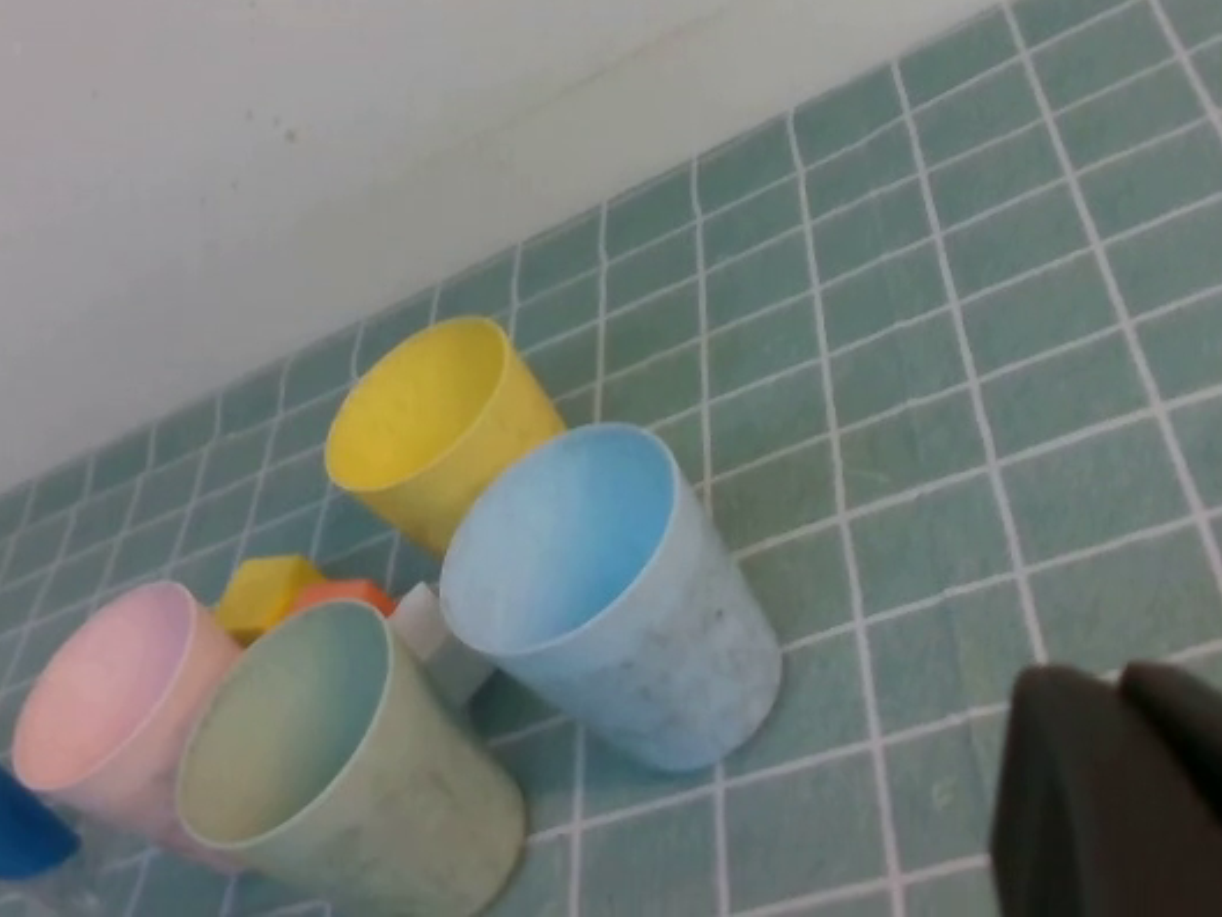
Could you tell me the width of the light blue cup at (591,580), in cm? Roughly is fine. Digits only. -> 7
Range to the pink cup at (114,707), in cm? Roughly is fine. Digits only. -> 48
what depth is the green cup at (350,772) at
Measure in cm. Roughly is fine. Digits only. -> 38
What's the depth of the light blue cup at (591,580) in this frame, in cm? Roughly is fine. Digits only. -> 44
